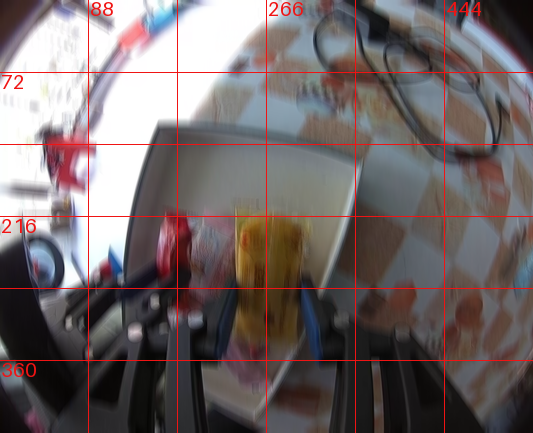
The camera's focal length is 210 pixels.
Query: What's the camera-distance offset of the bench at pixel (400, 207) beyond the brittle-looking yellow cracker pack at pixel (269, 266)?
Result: Approx. 1.9in.
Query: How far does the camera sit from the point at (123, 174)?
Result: Approx. 40.1in.
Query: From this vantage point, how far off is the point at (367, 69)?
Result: Approx. 6.5in.
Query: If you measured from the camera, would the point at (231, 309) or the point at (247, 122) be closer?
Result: The point at (231, 309).
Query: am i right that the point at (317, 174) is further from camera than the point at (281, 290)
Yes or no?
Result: Yes.
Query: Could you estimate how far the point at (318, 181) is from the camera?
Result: Approx. 7.2in.
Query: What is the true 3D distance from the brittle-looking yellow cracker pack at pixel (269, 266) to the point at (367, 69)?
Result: Approx. 9.4in.
